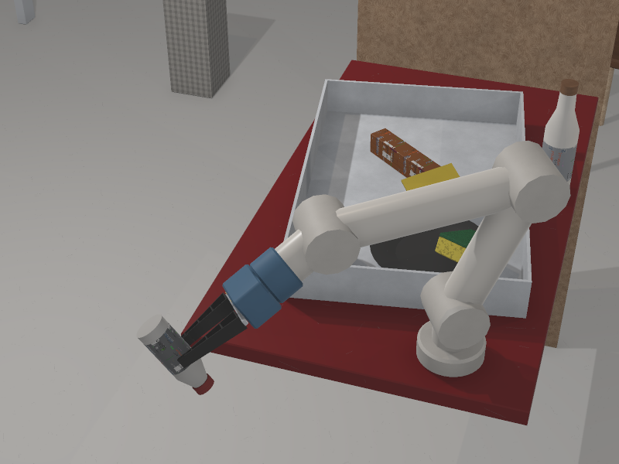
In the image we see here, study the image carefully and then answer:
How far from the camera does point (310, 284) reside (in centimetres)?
171.2

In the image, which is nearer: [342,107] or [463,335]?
[463,335]

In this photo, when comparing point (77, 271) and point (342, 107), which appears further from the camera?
point (77, 271)

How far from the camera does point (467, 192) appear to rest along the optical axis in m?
1.44

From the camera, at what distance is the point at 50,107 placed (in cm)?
380.3

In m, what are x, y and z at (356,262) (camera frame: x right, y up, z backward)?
(0.080, -0.052, -1.802)

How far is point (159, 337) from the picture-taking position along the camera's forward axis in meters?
1.46

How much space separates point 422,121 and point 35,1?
111.51 inches

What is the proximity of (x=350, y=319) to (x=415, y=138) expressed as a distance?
0.55 meters

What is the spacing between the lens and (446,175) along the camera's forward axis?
192.3 cm

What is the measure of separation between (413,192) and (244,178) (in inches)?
78.78

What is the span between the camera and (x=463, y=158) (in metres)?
2.06

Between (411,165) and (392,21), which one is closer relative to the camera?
(411,165)

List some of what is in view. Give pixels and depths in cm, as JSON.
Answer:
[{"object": "box", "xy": [399, 154], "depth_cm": 199.5}]

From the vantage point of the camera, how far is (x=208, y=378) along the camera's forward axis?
1516 mm

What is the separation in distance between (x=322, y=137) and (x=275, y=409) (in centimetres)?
81.6

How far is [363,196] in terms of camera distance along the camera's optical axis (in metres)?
1.96

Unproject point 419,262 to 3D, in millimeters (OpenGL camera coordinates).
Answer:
(187, -52, -1795)
